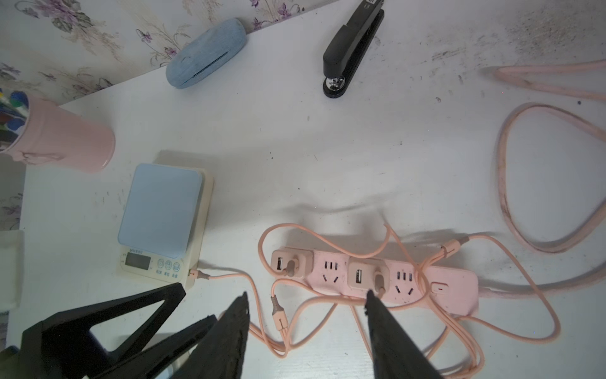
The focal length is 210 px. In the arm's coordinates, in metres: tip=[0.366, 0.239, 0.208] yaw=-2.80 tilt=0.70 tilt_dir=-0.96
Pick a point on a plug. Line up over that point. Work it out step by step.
Plug: pixel (293, 261)
Where the gripper would land: (337, 262)
Error right in the picture ≈ -0.043 m
Error up in the picture ≈ 0.005 m
Picture right, in the arm's axes = (cos(yaw), sin(yaw)) = (cos(-2.80), sin(-2.80)) = (-0.942, -0.335)
Picture up, in the arm's axes = (-sin(yaw), cos(yaw)) = (0.335, -0.942)
Move = error right × picture right + error up × picture up = -0.043 × (-0.942, -0.335) + 0.005 × (0.335, -0.942) = (0.042, 0.010) m
New position = tip + move = (0.366, 0.239) + (0.042, 0.010) = (0.408, 0.249) m
Distance to move = √(0.042² + 0.010²) = 0.043 m
Already lined up (within 0.02 m)? 0.043 ≥ 0.02, so no
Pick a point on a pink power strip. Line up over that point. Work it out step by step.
Pink power strip: pixel (453, 283)
Where the gripper would land: (337, 262)
Error right in the picture ≈ 0.126 m
Error up in the picture ≈ -0.017 m
Picture right, in the arm's axes = (cos(yaw), sin(yaw)) = (cos(-2.80), sin(-2.80)) = (-0.942, -0.335)
Picture up, in the arm's axes = (-sin(yaw), cos(yaw)) = (0.335, -0.942)
Move = error right × picture right + error up × picture up = 0.126 × (-0.942, -0.335) + (-0.017) × (0.335, -0.942) = (-0.124, -0.026) m
New position = tip + move = (0.366, 0.239) + (-0.124, -0.026) = (0.242, 0.213) m
Distance to move = √((-0.124)² + (-0.026)²) = 0.127 m
Already lined up (within 0.02 m)? 0.127 ≥ 0.02, so no
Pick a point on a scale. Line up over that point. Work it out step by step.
Scale: pixel (161, 233)
Where the gripper would land: (337, 262)
Error right in the picture ≈ -0.263 m
Error up in the picture ≈ 0.031 m
Picture right, in the arm's axes = (cos(yaw), sin(yaw)) = (cos(-2.80), sin(-2.80)) = (-0.942, -0.335)
Picture up, in the arm's axes = (-sin(yaw), cos(yaw)) = (0.335, -0.942)
Move = error right × picture right + error up × picture up = -0.263 × (-0.942, -0.335) + 0.031 × (0.335, -0.942) = (0.258, 0.059) m
New position = tip + move = (0.366, 0.239) + (0.258, 0.059) = (0.624, 0.298) m
Distance to move = √(0.258² + 0.059²) = 0.265 m
Already lined up (within 0.02 m)? 0.265 ≥ 0.02, so no
